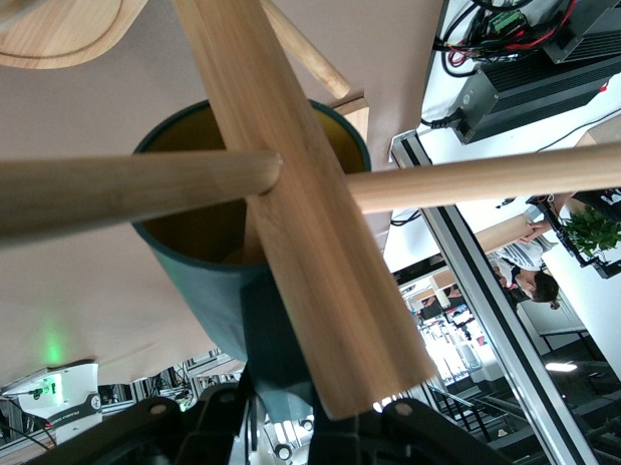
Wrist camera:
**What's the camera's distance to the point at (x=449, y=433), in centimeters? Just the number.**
9.9

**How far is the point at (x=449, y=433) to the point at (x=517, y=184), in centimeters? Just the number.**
6.5

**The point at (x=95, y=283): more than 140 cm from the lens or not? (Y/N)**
N

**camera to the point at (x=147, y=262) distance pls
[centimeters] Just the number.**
67.5

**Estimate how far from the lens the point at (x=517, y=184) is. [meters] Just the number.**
0.083

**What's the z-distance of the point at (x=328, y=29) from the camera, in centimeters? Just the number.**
36.7

